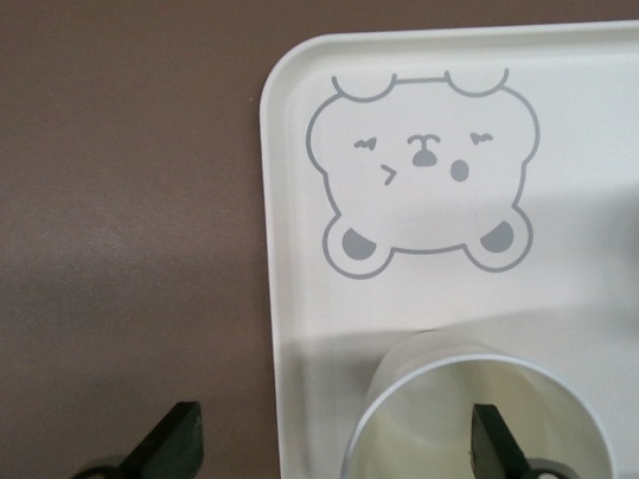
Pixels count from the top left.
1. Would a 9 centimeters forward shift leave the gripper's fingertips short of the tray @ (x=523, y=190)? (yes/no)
No.
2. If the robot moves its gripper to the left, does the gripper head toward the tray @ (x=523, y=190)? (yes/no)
No.
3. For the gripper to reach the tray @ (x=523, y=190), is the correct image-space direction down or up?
up
